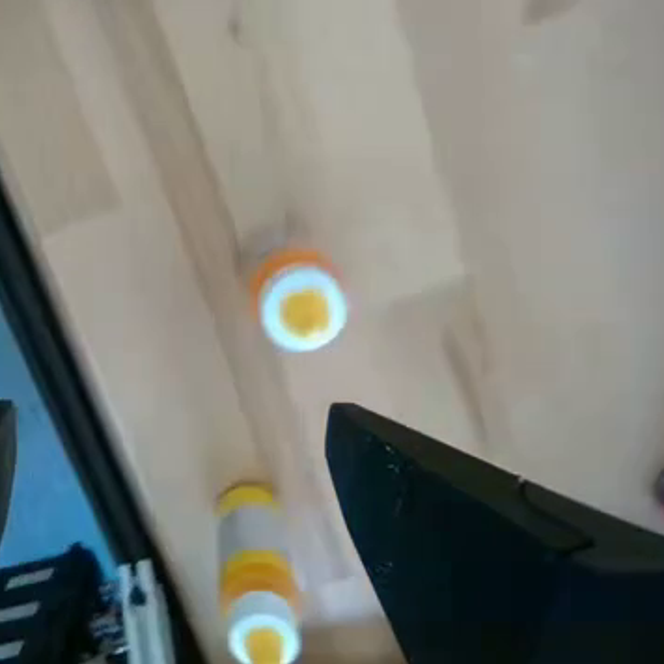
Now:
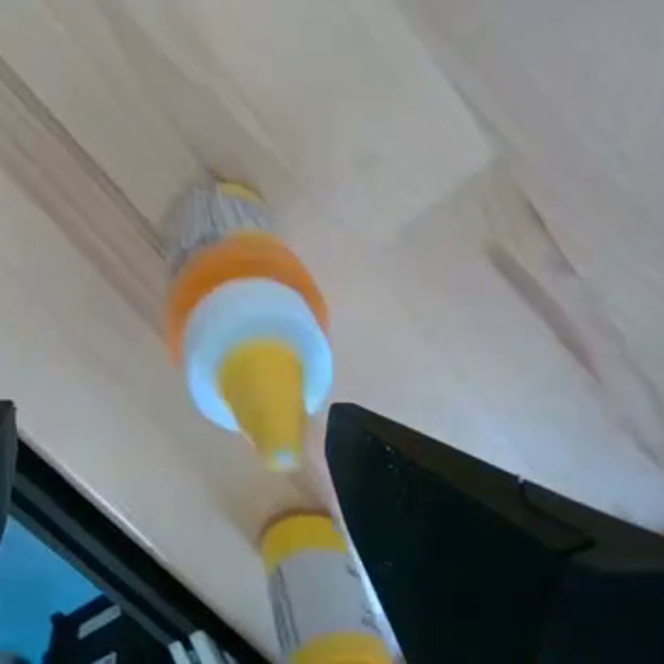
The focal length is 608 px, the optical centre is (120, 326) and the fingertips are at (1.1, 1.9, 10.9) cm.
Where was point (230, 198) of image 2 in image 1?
[294, 240]
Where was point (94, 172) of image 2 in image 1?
[215, 192]
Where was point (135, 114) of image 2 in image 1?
[255, 164]
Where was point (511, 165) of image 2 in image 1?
[474, 284]
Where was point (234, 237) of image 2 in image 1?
[288, 263]
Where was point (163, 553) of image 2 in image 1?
[148, 493]
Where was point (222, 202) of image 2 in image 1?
[288, 241]
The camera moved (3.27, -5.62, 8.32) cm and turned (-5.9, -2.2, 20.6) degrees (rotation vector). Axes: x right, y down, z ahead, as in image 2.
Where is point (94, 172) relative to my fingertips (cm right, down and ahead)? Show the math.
Same point in image 1: (215, 192)
Lens distortion: small
Without the rotation = (215, 192) rotated by (5.9, 2.2, -20.6) degrees = (175, 95)
Disparity in x = 175 − 94 = 81 px
Pixels from centre = 175 − 120 = 55 px
Depth = (focal length × move right − pixels from centre × move ahead) ÷ disparity = (608 × 3.27 − 55 × 8.32) ÷ 81 = (1988.16 − 457.6) ÷ 81 = 1530.56 ÷ 81 = 18.9 cm
Right of the camera = (x − centre x) × depth ÷ focal length = (94 − 120) × 18.9 ÷ 608 = -0.8 cm
Down from the camera = (y − centre y) × depth ÷ focal length = (172 − 326) × 18.9 ÷ 608 = -4.8 cm
From the fingertips = (right, down, depth) − fingertips = (-0.8, -4.8, 18.9) − (1.1, 1.9, 10.9) = (-1.9, -6.7, 8.0) cm
Between the fingers? no
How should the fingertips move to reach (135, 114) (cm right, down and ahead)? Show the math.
Same point in image 1: (255, 164)
Lens distortion: small
Without the rotation = (255, 164) rotated by (5.9, 2.2, -20.6) degrees = (204, 51)
Disparity in x = 204 − 135 = 69 px
Pixels from centre = 204 − 120 = 84 px
Depth = (focal length × move right − pixels from centre × move ahead) ÷ disparity = (608 × 3.27 − 84 × 8.32) ÷ 69 = (1988.16 − 698.88) ÷ 69 = 1289.28 ÷ 69 = 18.7 cm
Right of the camera = (x − centre x) × depth ÷ focal length = (135 − 120) × 18.7 ÷ 608 = 0.5 cm
Down from the camera = (y − centre y) × depth ÷ focal length = (114 − 326) × 18.7 ÷ 608 = -6.5 cm
From the fingertips = (right, down, depth) − fingertips = (0.5, -6.5, 18.7) − (1.1, 1.9, 10.9) = (-0.6, -8.4, 7.8) cm
Between the fingers? no
